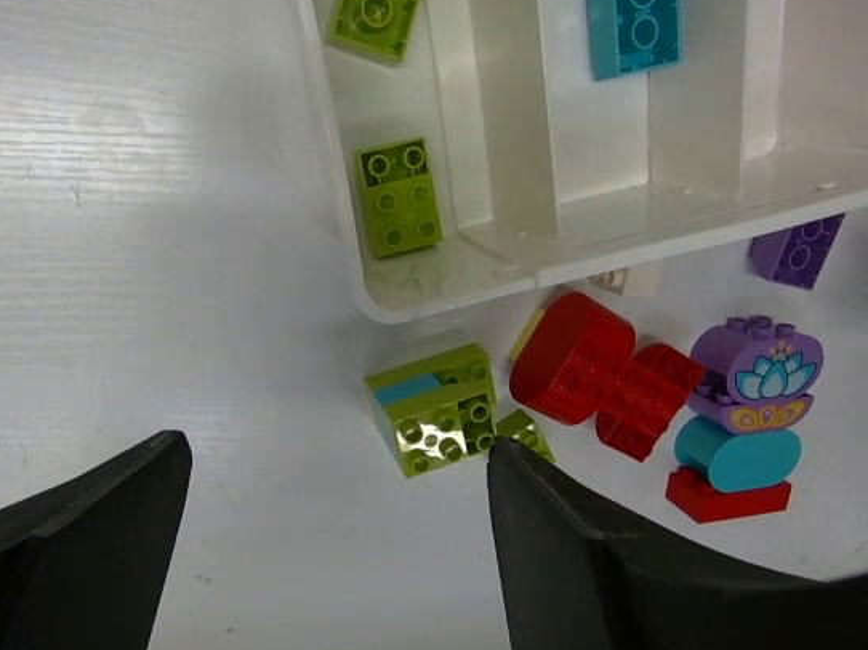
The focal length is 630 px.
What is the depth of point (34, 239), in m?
0.28
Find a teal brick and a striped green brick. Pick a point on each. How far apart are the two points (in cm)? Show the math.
Teal brick: at (631, 23), depth ≈ 27.6 cm
Striped green brick: at (431, 409), depth ≈ 28.5 cm
Offset across the image ≈ 19.3 cm
Depth offset = 28.5 - 27.6 = 0.9 cm
Total distance = sqrt(offset across the image^2 + depth offset^2) = sqrt(19.3^2 + 0.9^2) = 19.3 cm
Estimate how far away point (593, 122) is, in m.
0.31
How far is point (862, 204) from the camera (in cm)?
25.1
